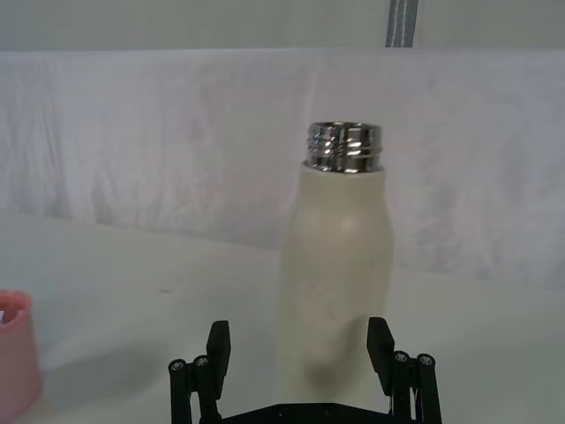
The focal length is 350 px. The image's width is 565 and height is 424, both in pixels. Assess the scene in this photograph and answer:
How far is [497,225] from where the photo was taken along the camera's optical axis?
0.505m

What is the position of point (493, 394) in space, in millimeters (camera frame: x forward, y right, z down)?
(295, 178, 152)

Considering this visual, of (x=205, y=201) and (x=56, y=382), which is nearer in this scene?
(x=56, y=382)

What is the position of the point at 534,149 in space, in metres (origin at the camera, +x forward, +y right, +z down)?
(0.467, 0.338, -0.092)

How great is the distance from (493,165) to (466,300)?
0.196 m

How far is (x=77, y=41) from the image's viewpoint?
0.848 metres

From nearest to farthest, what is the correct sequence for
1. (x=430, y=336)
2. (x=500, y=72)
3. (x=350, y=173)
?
(x=350, y=173) < (x=430, y=336) < (x=500, y=72)

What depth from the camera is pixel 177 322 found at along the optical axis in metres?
0.376

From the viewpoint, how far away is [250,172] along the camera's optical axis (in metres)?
0.583

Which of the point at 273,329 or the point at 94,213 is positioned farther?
the point at 94,213

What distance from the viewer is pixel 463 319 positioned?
0.397 metres

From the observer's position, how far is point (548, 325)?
0.390 meters

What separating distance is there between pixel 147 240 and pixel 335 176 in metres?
0.481

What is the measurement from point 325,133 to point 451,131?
38.2cm

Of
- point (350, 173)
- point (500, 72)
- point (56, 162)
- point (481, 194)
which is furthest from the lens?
point (56, 162)

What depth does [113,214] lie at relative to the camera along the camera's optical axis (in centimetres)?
69.1

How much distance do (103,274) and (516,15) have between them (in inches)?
30.92

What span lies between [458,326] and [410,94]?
31.2 centimetres

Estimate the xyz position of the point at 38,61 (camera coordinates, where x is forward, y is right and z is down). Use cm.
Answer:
(63.9, -45.9, -29.0)

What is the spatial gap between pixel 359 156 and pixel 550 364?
0.318 m

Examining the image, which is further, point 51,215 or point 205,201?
point 51,215

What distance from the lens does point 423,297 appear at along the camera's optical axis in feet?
1.445

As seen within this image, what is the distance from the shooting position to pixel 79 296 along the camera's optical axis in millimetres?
418
